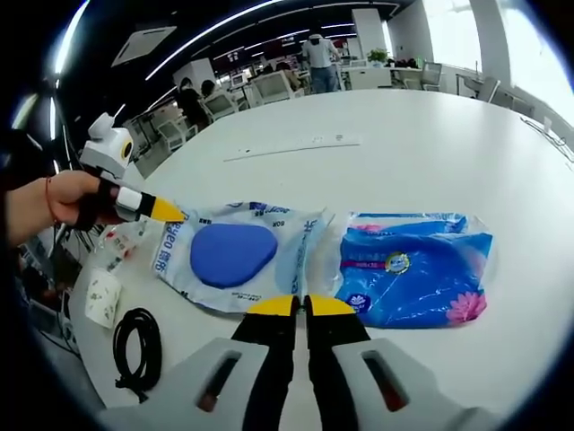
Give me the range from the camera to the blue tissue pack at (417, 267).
about 0.4 ft
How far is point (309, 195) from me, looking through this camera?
about 0.8 ft
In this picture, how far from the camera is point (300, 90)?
about 7.3 ft
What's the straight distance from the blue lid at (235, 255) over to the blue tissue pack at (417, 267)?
about 0.5 ft
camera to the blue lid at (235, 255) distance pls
about 0.6 ft
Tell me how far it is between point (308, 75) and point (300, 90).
about 0.9 ft
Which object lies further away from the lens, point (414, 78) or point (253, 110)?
point (414, 78)
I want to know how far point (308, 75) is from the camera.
about 7.1 ft
